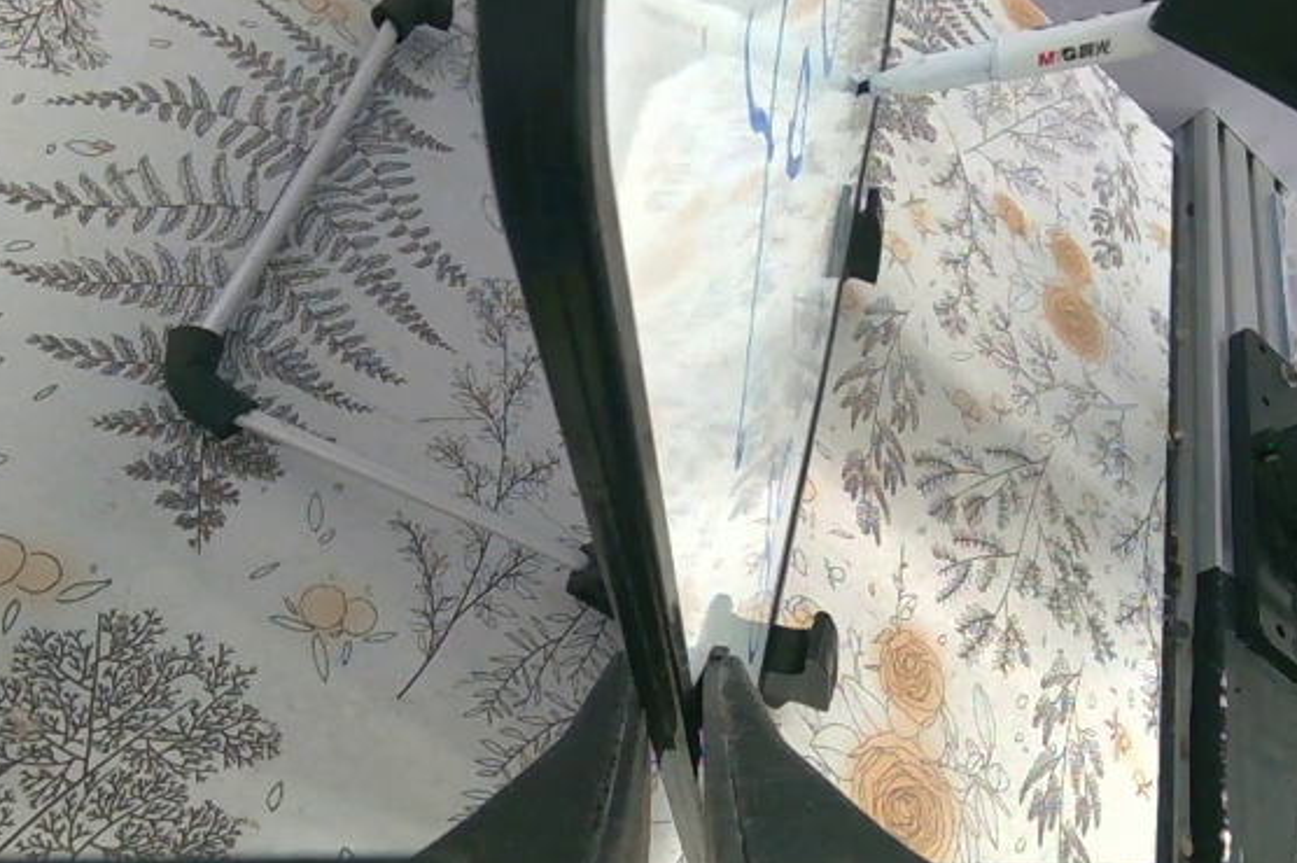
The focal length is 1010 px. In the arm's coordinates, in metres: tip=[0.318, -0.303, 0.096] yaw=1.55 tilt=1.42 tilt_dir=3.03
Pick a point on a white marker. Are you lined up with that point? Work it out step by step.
White marker: at (1099, 40)
Going straight down, the gripper lands at: (468, 811)
Error right in the image ≈ 0.078 m
Error up in the image ≈ 0.152 m
Image right, in the arm's axes = (cos(yaw), sin(yaw)) = (cos(1.55), sin(1.55)) = (0.021, 1.000)
Image up, in the arm's axes = (-sin(yaw), cos(yaw)) = (-1.000, 0.021)
Move = error right × image right + error up × image up = 0.078 × (0.021, 1.000) + 0.152 × (-1.000, 0.021) = (-0.150, 0.081) m
Target = tip + move = (0.318, -0.303) + (-0.150, 0.081) = (0.168, -0.222) m
Length of the move = √((-0.150)² + 0.081²) = 0.170 m
Lined up (within 0.02 m)? 0.170 ≥ 0.02, so no
